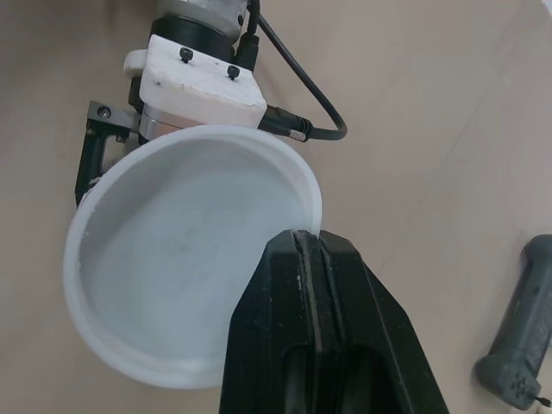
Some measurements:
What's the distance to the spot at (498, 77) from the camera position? Approx. 42.0 cm.
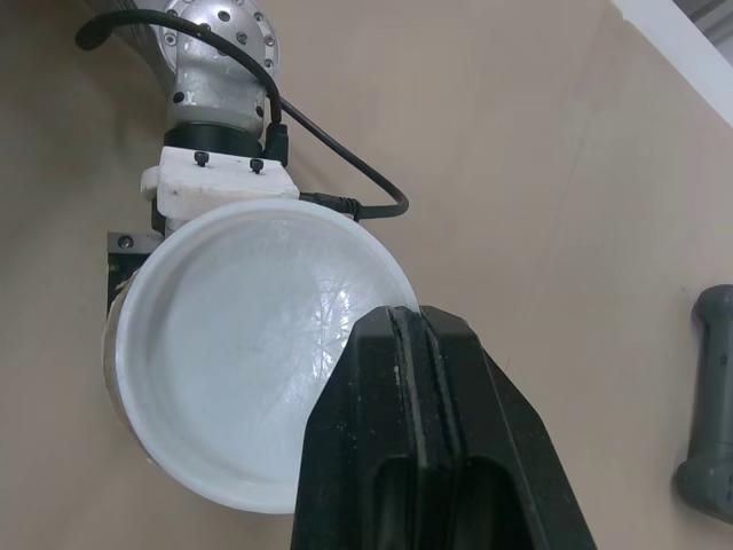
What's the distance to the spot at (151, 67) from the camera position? Approx. 22.8 cm.
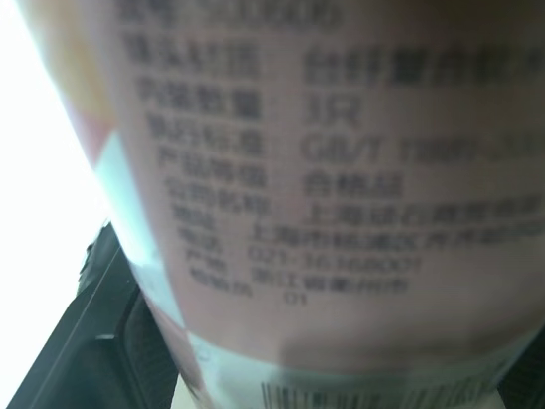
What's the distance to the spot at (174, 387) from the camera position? Approx. 6.9 cm.
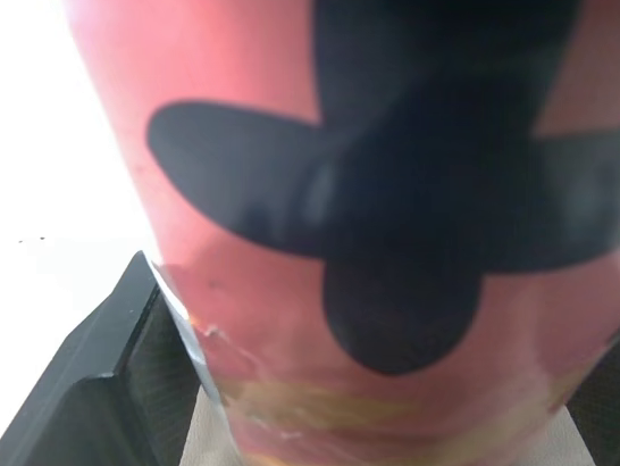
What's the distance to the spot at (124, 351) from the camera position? Approx. 5.9 cm.
